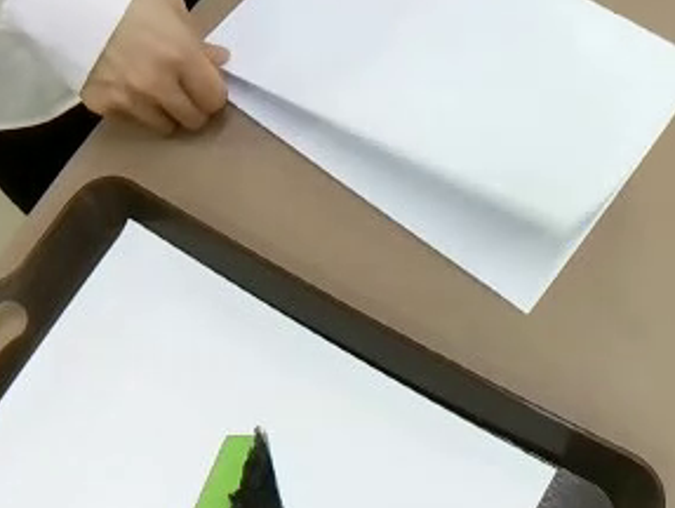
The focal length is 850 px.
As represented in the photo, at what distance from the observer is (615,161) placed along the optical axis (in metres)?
0.518

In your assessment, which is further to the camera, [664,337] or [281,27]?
[281,27]

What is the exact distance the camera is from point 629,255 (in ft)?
1.615

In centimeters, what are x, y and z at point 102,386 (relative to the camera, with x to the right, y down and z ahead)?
(-13.9, 7.9, 48.7)

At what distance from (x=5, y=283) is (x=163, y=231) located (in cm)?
10.6

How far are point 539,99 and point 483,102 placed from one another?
0.124 feet

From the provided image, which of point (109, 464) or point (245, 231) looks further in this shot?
point (245, 231)

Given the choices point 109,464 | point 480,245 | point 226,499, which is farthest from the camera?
point 480,245

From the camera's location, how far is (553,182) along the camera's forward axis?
51.6 cm

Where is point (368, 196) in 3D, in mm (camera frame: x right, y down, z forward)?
(19, -35, 525)

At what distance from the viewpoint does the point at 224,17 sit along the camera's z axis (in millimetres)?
590

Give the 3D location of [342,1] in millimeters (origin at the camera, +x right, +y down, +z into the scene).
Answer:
(1, -179, 586)

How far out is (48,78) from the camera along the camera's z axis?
684mm

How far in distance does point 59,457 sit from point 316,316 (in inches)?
6.83

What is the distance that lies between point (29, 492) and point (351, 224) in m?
0.253

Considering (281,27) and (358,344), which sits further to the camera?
(281,27)

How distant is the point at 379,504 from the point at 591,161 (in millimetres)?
250

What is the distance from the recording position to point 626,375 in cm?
46.5

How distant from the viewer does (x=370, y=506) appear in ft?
1.466

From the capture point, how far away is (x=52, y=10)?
47.2 centimetres

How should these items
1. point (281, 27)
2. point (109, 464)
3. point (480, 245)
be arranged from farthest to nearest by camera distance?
point (281, 27) > point (480, 245) > point (109, 464)

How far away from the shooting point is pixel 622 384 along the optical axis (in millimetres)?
463

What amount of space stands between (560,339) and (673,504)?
0.116 meters
